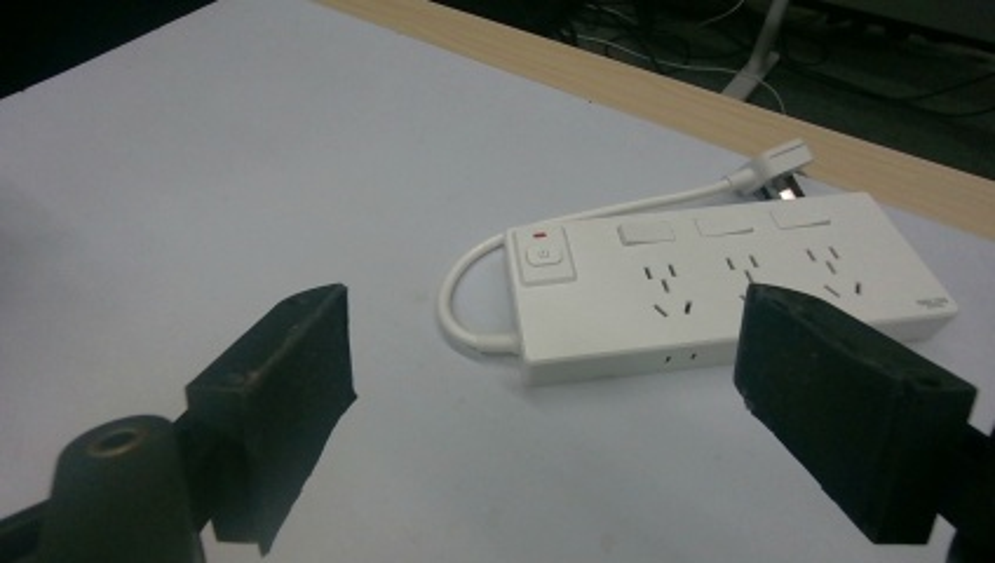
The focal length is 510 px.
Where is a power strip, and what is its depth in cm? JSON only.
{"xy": [630, 282], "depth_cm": 25.9}
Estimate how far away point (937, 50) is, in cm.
156.6
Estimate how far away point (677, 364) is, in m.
0.252
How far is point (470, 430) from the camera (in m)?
0.241
